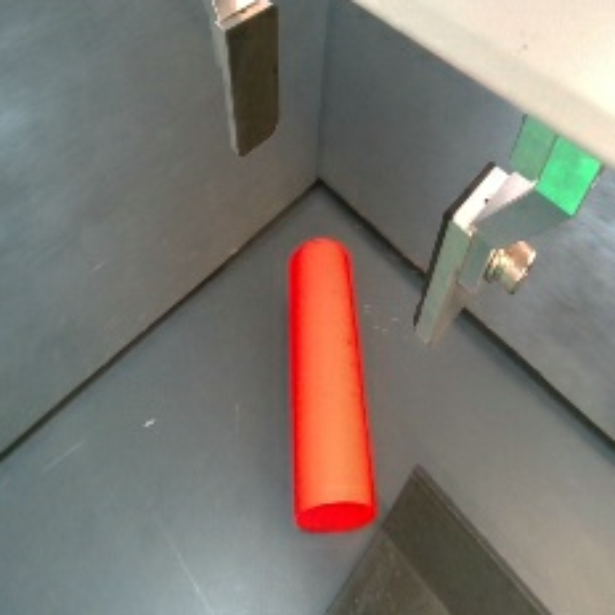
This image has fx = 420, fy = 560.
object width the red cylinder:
0.05 m
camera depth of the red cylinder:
0.24 m
